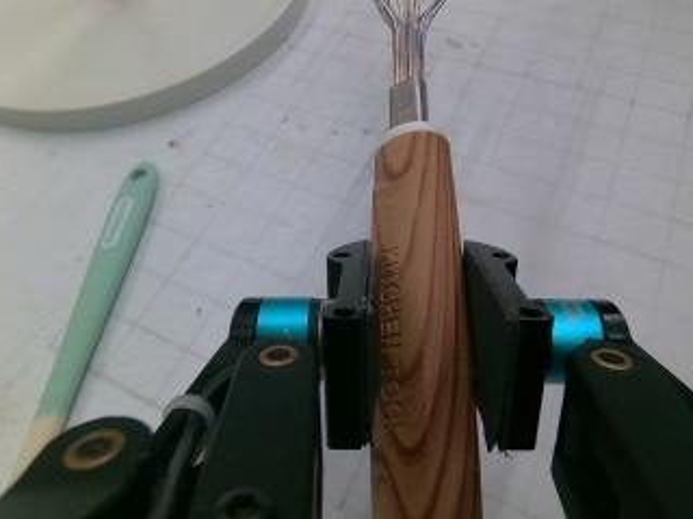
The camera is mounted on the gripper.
How far is pixel (646, 94) from where the picture was taken? (Unit: millimeters) A rough figure will do. -> around 203mm
how far between the wooden handle located at (421, 228) and pixel (590, 427)
(Unit: millimeters) A rough figure will do. -> around 44mm
Estimate the distance from the camera to the wooden handle located at (421, 228). (Unit: millimeters) A rough figure will do. -> around 88mm
Does pixel (94, 401) lie farther from the camera than pixel (299, 161)? -> no
Find out if pixel (245, 336) is farther than 200mm from the camera -> no
Tell me how much more distant pixel (61, 135) is than pixel (590, 427). (Unit: millimeters) A rough figure will do. -> around 172mm
What depth would a depth sensor at the camera report for pixel (40, 96)? (Unit: millimeters) A rough figure will do. -> around 230mm
Based on this photo, what's the distance between pixel (40, 96) and pixel (61, 135)? (Unit: millimeters) A rough figure will do. -> around 20mm
